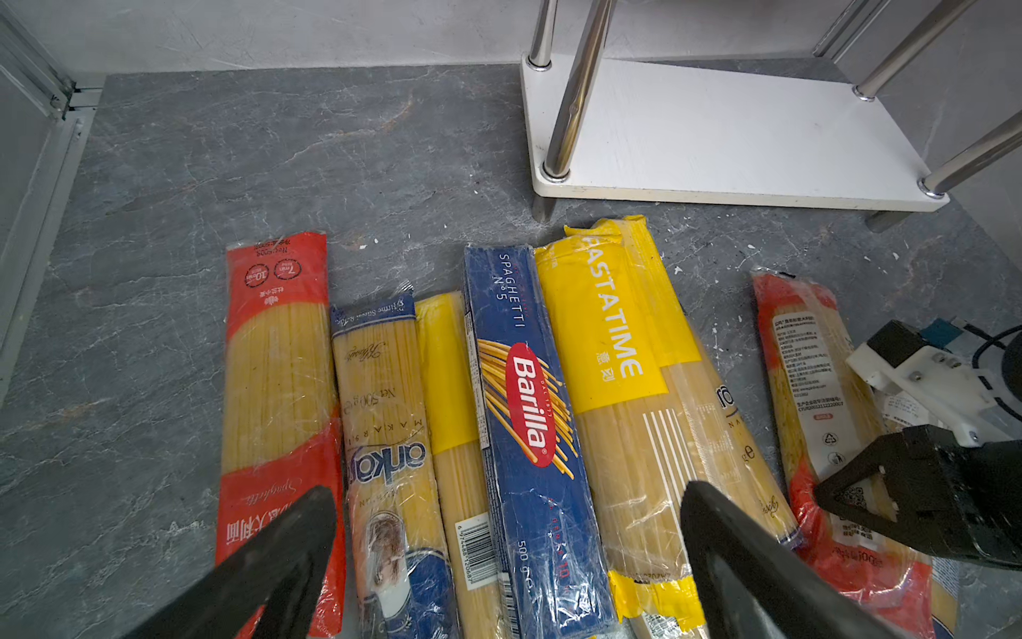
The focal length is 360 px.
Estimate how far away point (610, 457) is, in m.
0.25
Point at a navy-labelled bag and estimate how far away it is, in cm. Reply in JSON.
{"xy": [387, 432], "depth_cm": 26.4}
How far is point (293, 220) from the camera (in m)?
0.37
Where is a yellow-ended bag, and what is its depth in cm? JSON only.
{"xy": [448, 387], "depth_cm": 29.0}
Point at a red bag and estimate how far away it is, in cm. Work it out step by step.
Location: (278, 376)
Endpoints: (224, 438), (338, 434)
Apparent size = √((338 − 224)² + (438 − 434)²) = 114 px
Physical size ≈ 7.9 cm
Depth = focal length × physical size ÷ apparent size = 360 × 7.9 ÷ 114 = 24.9 cm
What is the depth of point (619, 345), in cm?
27.9
